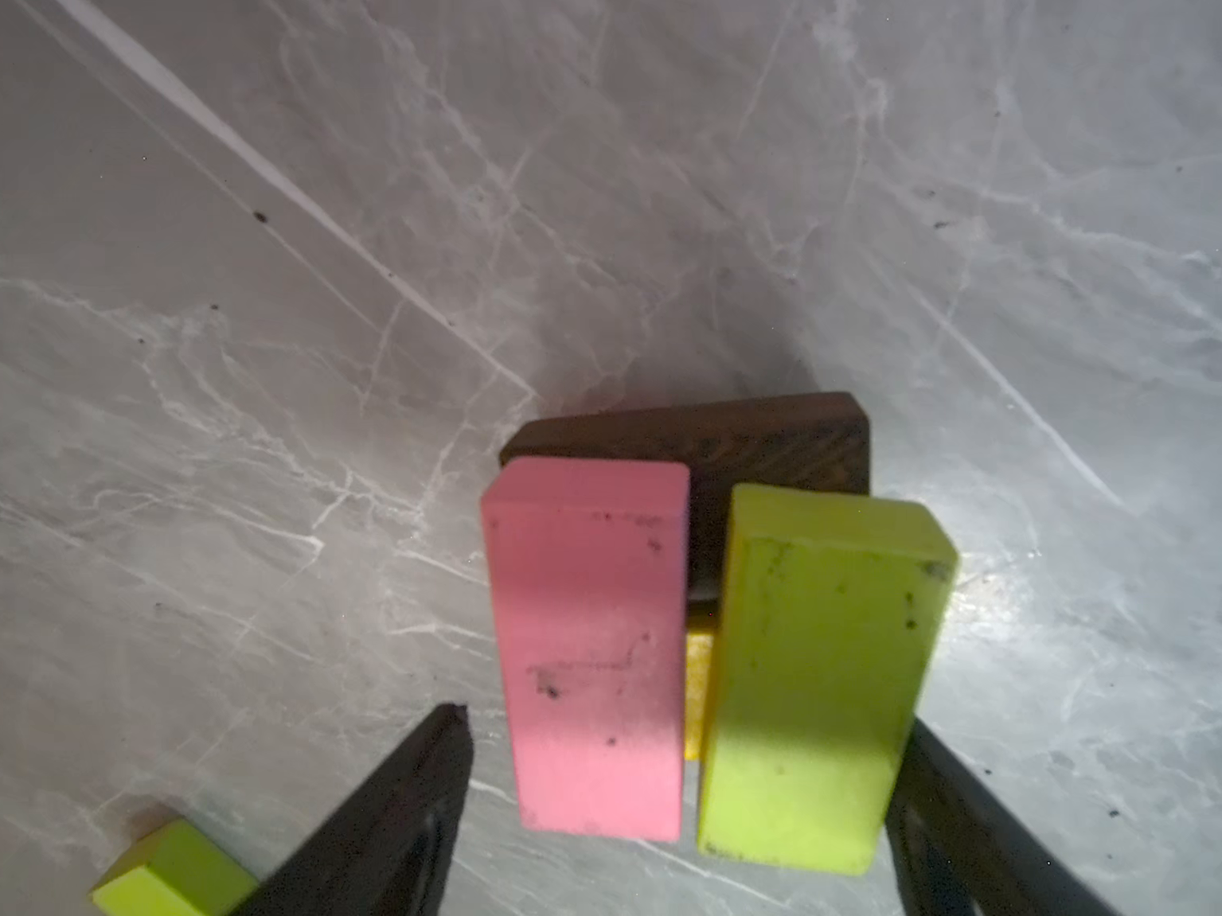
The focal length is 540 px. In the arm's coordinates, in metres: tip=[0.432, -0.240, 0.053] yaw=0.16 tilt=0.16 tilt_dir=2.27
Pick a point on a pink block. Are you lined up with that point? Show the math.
Pink block: pixel (582, 520)
Spot straight below the gripper: (667, 739)
Gap right in the image ≈ -0.010 m
Gap up in the image ≈ 0.044 m
Image right, in the arm's axes = (cos(yaw), sin(yaw)) = (cos(0.16), sin(0.16)) = (0.987, 0.159)
Image up, in the arm's axes = (-sin(yaw), cos(yaw)) = (-0.159, 0.987)
Move = gap right × image right + gap up × image up = -0.010 × (0.987, 0.159) + 0.044 × (-0.159, 0.987) = (-0.017, 0.042) m
New position = tip + move = (0.432, -0.240) + (-0.017, 0.042) = (0.415, -0.198) m
Length of the move = √((-0.017)² + 0.042²) = 0.045 m
Lined up (within 0.02 m)? 0.045 ≥ 0.02, so no
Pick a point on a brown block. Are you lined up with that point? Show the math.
Brown block: pixel (794, 440)
Spot straight below the gripper: (667, 739)
Gap right in the image ≈ 0.020 m
Gap up in the image ≈ 0.050 m
Image right, in the arm's axes = (cos(yaw), sin(yaw)) = (cos(0.16), sin(0.16)) = (0.987, 0.159)
Image up, in the arm's axes = (-sin(yaw), cos(yaw)) = (-0.159, 0.987)
Move = gap right × image right + gap up × image up = 0.020 × (0.987, 0.159) + 0.050 × (-0.159, 0.987) = (0.012, 0.053) m
New position = tip + move = (0.432, -0.240) + (0.012, 0.053) = (0.444, -0.187) m
Length of the move = √(0.012² + 0.053²) = 0.054 m
Lined up (within 0.02 m)? 0.054 ≥ 0.02, so no
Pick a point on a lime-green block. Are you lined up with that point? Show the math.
Lime-green block: pixel (842, 566)
Spot straight below the gripper: (667, 739)
Gap right in the image ≈ 0.025 m
Gap up in the image ≈ 0.040 m
Image right, in the arm's axes = (cos(yaw), sin(yaw)) = (cos(0.16), sin(0.16)) = (0.987, 0.159)
Image up, in the arm's axes = (-sin(yaw), cos(yaw)) = (-0.159, 0.987)
Move = gap right × image right + gap up × image up = 0.025 × (0.987, 0.159) + 0.040 × (-0.159, 0.987) = (0.018, 0.043) m
New position = tip + move = (0.432, -0.240) + (0.018, 0.043) = (0.450, -0.197) m
Length of the move = √(0.018² + 0.043²) = 0.047 m
Lined up (within 0.02 m)? 0.047 ≥ 0.02, so no
